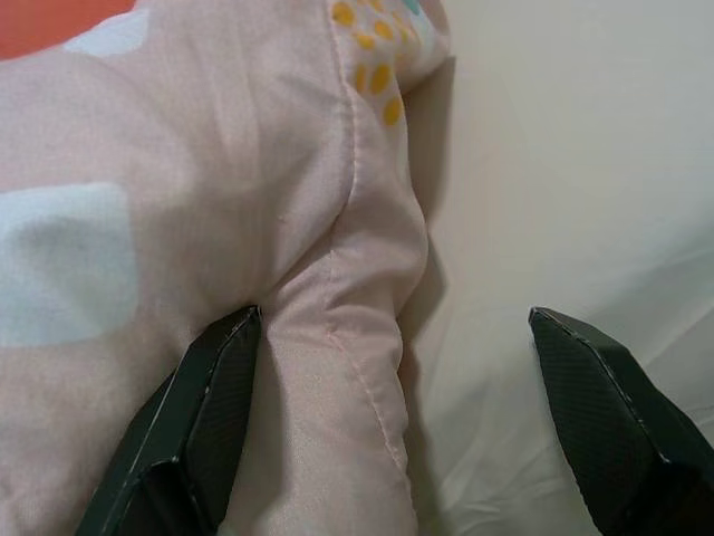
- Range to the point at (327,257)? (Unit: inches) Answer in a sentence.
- The point at (327,257) lies at roughly 4.5 in from the camera.
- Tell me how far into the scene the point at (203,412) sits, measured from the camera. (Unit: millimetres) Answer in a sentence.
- The estimated depth of the point at (203,412) from the camera is 74 mm.
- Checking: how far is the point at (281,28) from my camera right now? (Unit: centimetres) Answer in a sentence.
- The camera is separated from the point at (281,28) by 10.8 cm.
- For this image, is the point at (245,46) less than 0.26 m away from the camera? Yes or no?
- Yes
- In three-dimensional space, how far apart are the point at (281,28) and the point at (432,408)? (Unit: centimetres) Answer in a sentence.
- A string stretched from the point at (281,28) to the point at (432,408) would measure 12.9 cm.
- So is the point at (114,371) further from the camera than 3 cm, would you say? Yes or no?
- Yes
